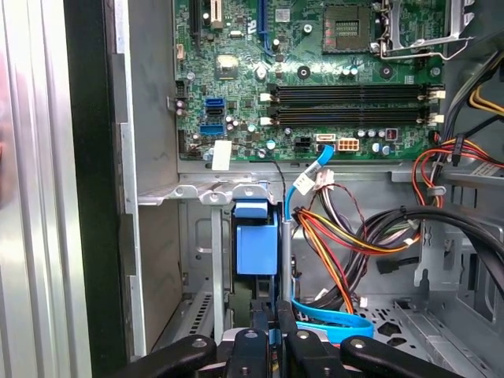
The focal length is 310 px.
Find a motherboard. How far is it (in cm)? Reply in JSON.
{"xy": [284, 79], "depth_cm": 28.8}
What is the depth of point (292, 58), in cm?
28.6
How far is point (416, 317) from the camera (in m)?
0.297
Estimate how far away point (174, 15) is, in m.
0.288
